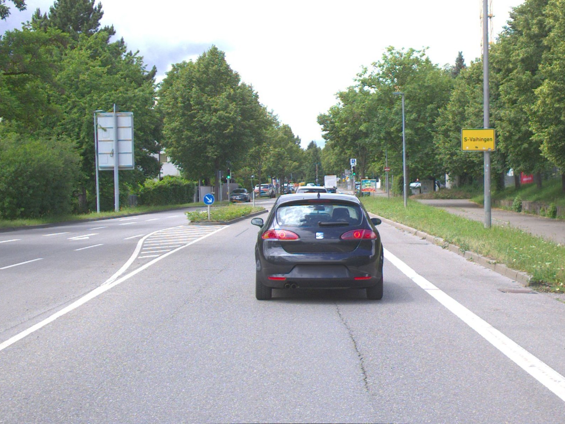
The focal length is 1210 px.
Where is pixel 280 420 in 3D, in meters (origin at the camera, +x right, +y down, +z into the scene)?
(-0.01, 1.38, 8.05)

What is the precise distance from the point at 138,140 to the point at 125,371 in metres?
65.2

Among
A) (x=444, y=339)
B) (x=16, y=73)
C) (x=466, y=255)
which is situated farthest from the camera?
(x=16, y=73)

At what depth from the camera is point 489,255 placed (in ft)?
79.0

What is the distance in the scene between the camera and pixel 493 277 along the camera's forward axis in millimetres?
20286

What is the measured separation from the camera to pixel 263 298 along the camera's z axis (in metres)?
16.8

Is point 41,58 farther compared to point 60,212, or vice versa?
point 60,212

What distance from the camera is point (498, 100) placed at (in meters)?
64.2

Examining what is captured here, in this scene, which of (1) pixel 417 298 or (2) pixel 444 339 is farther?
(1) pixel 417 298

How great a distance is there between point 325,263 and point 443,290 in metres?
3.42

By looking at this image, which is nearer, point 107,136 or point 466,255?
point 466,255

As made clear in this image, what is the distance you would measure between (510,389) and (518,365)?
53.7 inches

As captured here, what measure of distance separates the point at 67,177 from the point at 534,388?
47.8m

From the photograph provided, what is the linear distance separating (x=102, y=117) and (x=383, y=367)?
6724cm

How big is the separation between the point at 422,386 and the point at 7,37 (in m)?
38.6

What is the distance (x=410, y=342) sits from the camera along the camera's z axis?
12.1 m

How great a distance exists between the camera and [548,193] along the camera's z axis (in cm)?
6962

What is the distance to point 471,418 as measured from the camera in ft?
26.8

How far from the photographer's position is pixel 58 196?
54.9 meters

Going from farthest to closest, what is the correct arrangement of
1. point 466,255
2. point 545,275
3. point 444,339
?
point 466,255
point 545,275
point 444,339

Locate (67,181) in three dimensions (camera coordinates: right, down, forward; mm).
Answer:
(-9822, -1405, 55567)

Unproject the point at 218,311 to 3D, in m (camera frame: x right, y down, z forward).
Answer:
(-0.80, 1.23, 15.09)

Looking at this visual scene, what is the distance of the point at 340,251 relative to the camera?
15274mm
